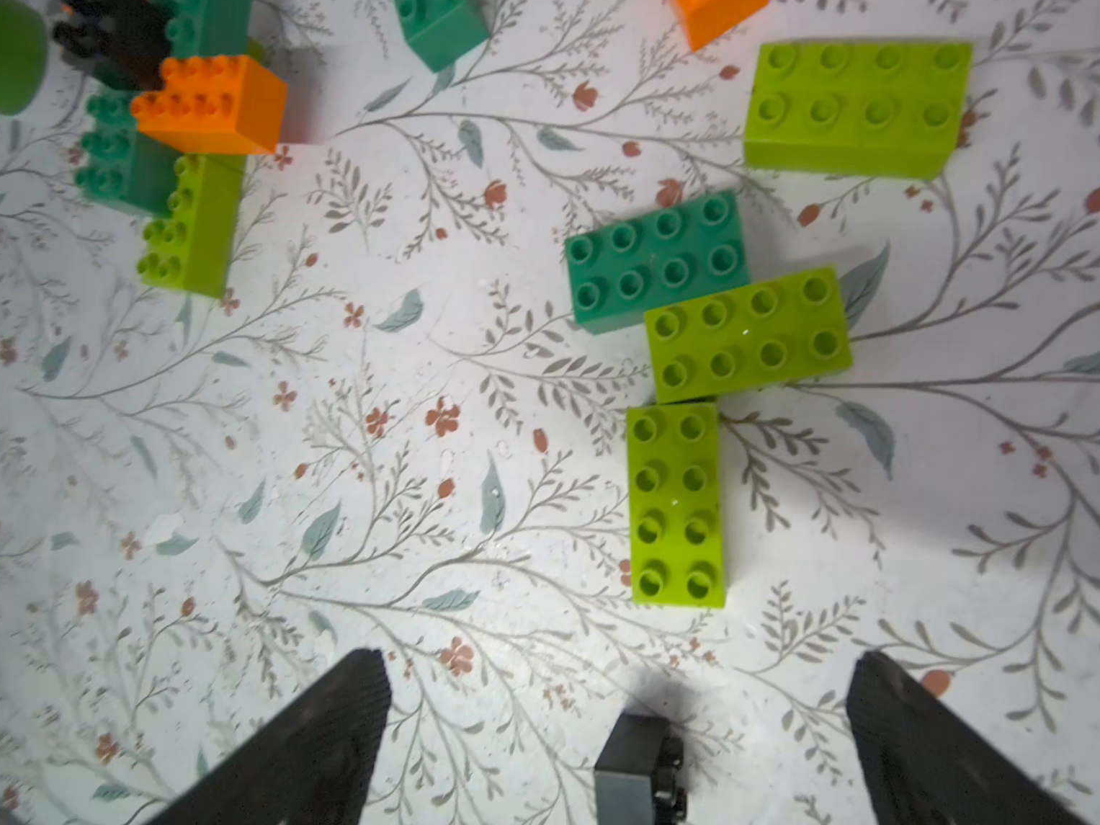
> At what distance from the camera does the lime green brick at pixel [852, 107] appear?
[a] 0.154 m
[b] 0.229 m
a
> Quick one: depth of the orange brick at pixel [214, 111]?
[a] 0.104 m
[b] 0.213 m
b
> If you measured the lime green brick at pixel [852, 107] with a tape, what would you get along its longest side?
[a] 0.063 m
[b] 0.021 m
[c] 0.036 m
a
